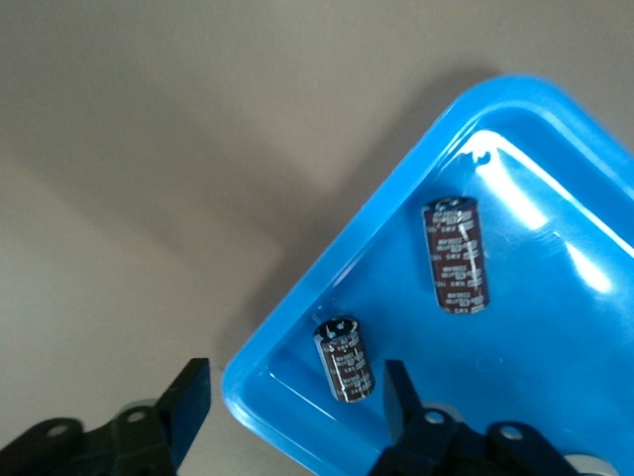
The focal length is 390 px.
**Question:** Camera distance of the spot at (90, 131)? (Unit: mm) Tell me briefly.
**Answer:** The spot at (90, 131) has a depth from the camera of 231 millimeters.

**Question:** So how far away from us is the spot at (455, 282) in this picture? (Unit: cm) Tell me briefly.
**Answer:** The distance from the camera to the spot at (455, 282) is 20.4 centimeters.

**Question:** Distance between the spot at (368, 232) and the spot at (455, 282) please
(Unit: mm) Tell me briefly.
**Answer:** The distance from the spot at (368, 232) to the spot at (455, 282) is 54 millimeters.

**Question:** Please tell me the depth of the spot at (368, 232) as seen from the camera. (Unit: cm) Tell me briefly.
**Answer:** From where the picture was taken, the spot at (368, 232) is about 20.1 centimeters away.

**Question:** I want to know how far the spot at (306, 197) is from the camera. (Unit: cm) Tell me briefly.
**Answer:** The range from the camera to the spot at (306, 197) is 23.1 centimeters.

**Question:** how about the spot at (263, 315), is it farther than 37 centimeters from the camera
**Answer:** nope

